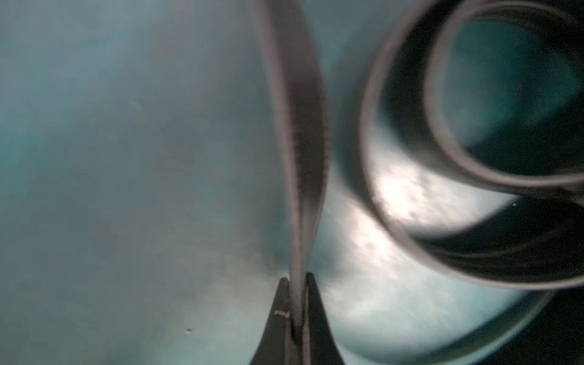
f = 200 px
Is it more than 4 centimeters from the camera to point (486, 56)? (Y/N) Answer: Y
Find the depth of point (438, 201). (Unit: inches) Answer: about 3.9 inches
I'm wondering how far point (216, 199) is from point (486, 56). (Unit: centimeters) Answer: about 14.5 centimeters
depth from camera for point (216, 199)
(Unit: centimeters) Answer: about 12.0 centimeters
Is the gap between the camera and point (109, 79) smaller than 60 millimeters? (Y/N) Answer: N
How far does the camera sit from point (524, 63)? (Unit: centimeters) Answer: about 8.7 centimeters
